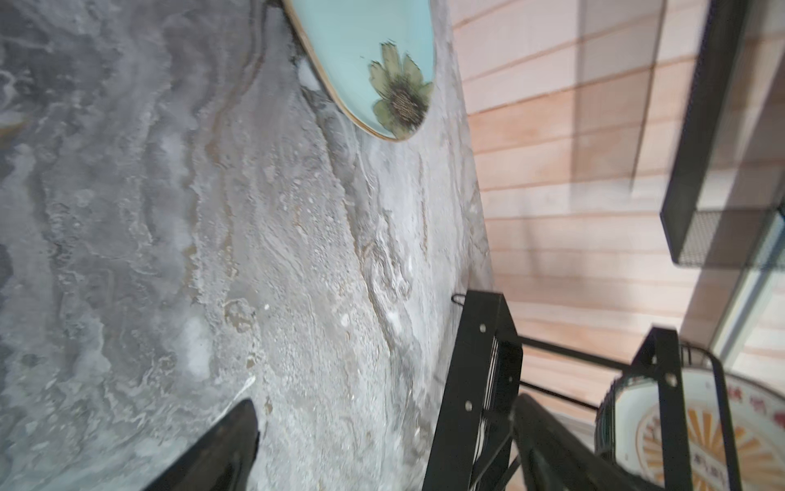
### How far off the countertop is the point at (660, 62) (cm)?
It's 23.1 cm up.

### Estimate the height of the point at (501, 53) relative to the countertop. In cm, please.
Its height is 5.3 cm.

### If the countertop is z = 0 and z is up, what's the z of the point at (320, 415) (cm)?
It's 0.0 cm up.

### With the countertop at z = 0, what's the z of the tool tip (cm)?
The drop is 11.3 cm.

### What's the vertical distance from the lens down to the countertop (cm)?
The camera is at 16.7 cm.

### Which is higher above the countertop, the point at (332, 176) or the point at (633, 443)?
The point at (633, 443) is higher.

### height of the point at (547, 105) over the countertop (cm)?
It's 10.9 cm up.

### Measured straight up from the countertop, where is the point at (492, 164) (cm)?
It's 1.9 cm up.

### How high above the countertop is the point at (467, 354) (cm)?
Its height is 4.3 cm.

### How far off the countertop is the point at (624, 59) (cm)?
It's 19.5 cm up.

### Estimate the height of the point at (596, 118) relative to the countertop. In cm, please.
It's 17.0 cm up.

